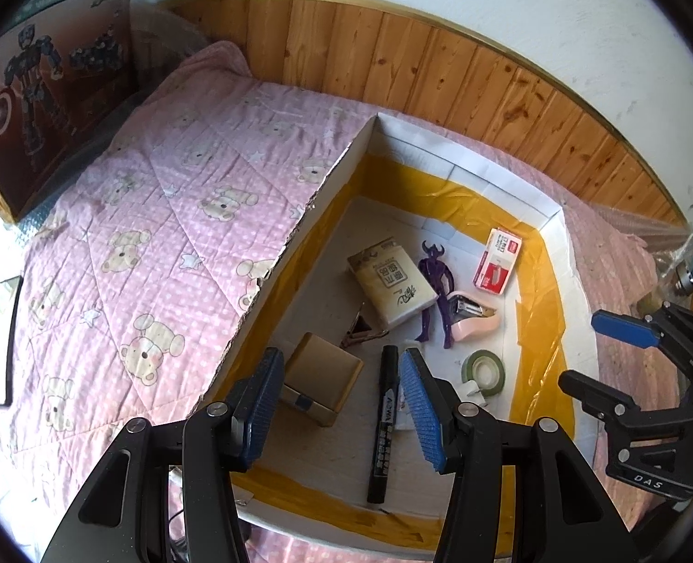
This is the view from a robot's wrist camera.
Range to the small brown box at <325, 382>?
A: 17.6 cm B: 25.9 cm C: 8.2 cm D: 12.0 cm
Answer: A: 17.6 cm
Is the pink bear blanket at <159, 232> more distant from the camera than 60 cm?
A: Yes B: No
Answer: B: No
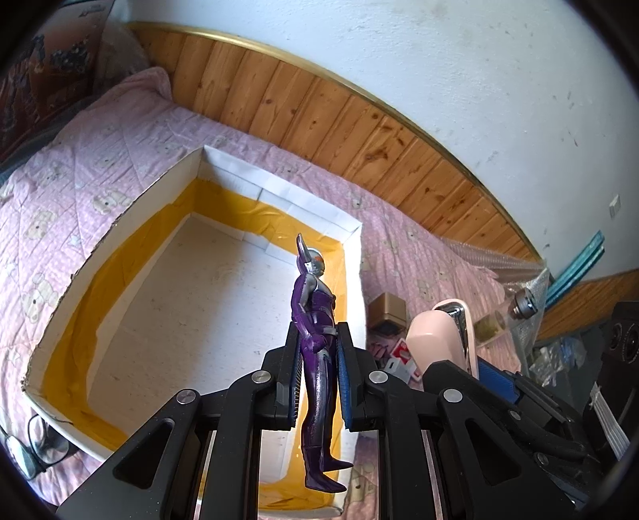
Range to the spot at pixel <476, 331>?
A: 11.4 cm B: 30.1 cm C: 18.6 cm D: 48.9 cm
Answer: D: 48.9 cm
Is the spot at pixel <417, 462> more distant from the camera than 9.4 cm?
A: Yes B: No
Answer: B: No
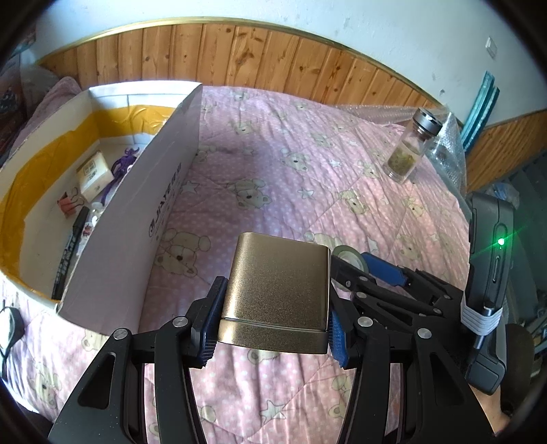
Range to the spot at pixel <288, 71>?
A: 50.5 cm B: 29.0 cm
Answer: A: 50.5 cm
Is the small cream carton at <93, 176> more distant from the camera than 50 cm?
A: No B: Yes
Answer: A: No
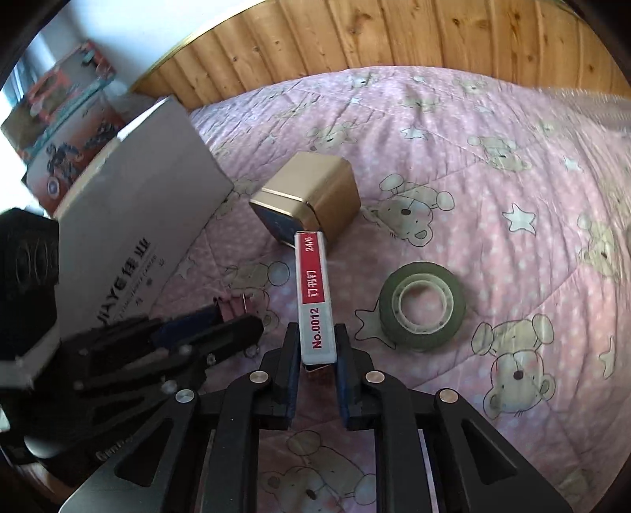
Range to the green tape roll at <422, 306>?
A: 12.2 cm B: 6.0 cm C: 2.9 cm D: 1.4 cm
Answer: A: 12.2 cm
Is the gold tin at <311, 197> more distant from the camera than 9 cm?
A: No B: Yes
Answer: B: Yes
